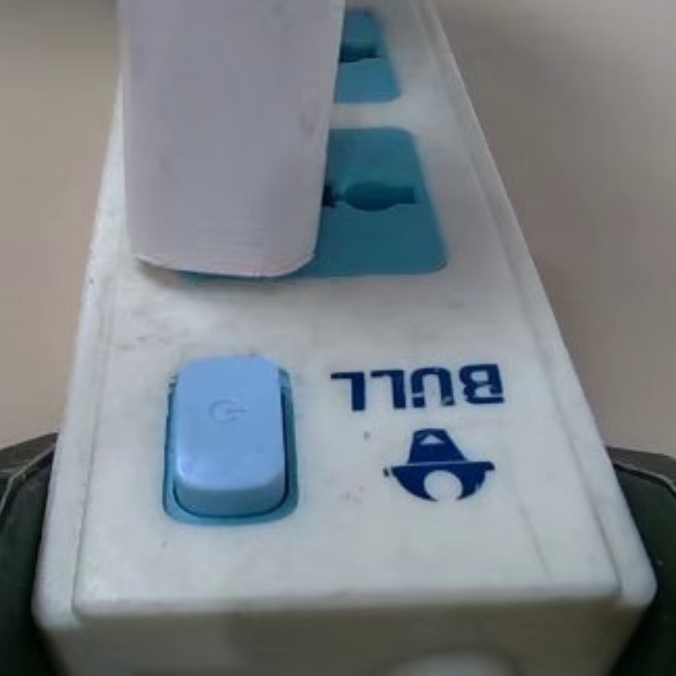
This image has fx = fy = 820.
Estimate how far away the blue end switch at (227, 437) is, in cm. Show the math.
Physical size: about 1.2 cm
Opposite edges: (167, 437), (292, 437)
Size in the image = 292 - 167 = 125 px
Distance = focal length * physical size / size in the image = 820 * 1.2 / 125 = 7.9 cm
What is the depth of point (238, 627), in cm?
7.0
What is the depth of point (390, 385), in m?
0.084
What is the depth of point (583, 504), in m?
0.074
